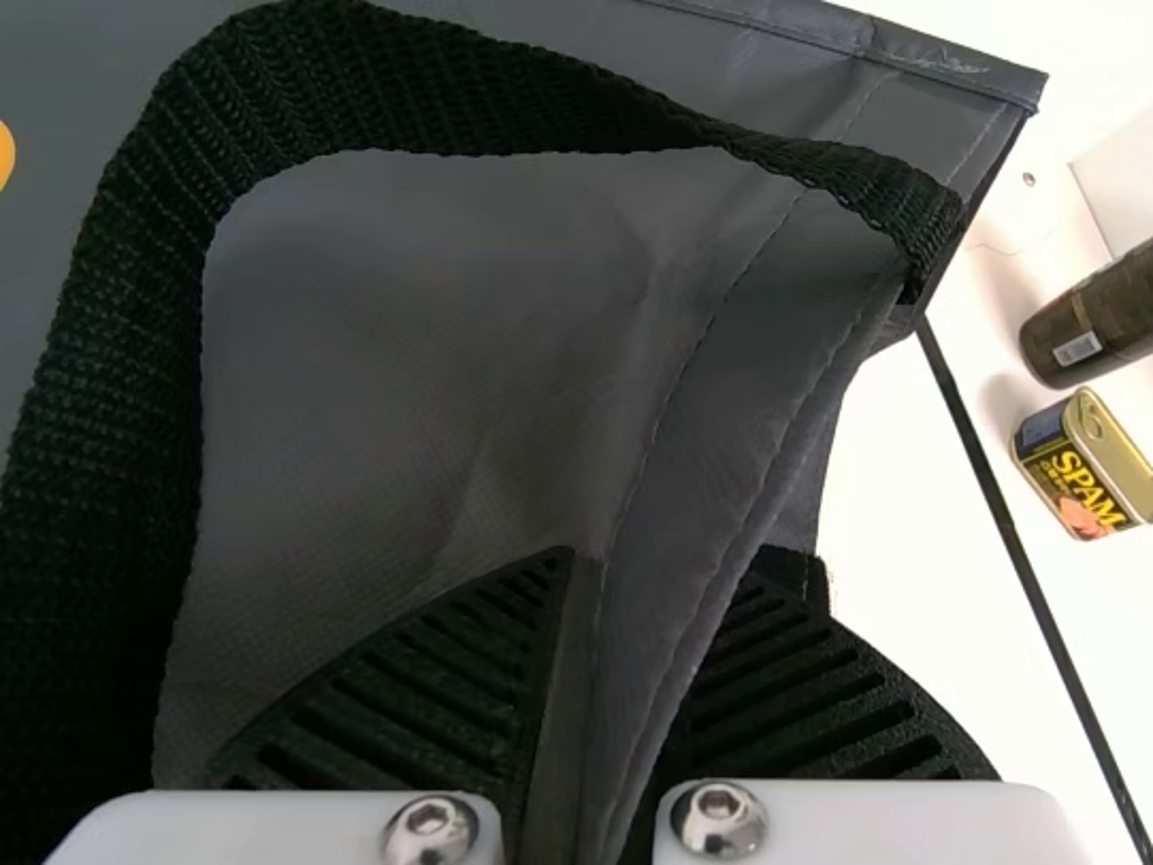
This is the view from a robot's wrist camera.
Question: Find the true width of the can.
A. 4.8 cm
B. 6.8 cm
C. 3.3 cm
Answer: B.

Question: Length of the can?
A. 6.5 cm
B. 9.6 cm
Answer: B.

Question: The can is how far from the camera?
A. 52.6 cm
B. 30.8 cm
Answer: A.

